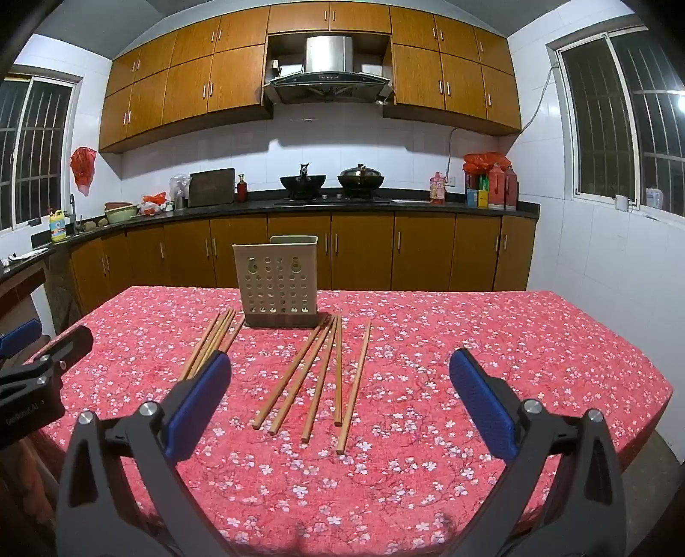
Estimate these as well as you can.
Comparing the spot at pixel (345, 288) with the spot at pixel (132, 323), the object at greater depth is the spot at pixel (345, 288).
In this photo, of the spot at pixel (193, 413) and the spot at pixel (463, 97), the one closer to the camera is the spot at pixel (193, 413).
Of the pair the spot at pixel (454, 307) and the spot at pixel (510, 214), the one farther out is the spot at pixel (510, 214).
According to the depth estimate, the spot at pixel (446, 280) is 167cm from the camera.
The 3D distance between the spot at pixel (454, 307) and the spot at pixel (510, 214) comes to 150cm.
